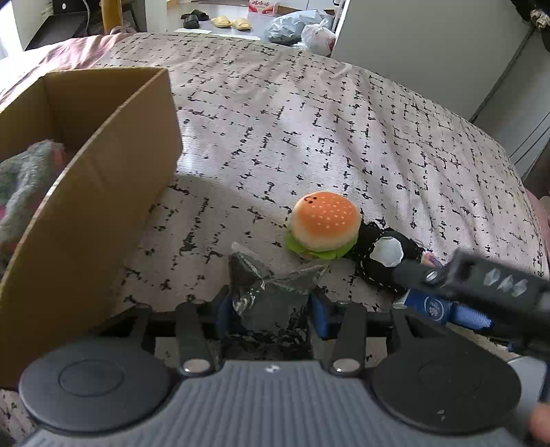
the spot at column 114, row 230 z-depth: 12.5 cm
viewer distance to the spot at column 215, row 31: 135.7 cm
the spot at column 231, row 434 depth estimate: 3.8 cm
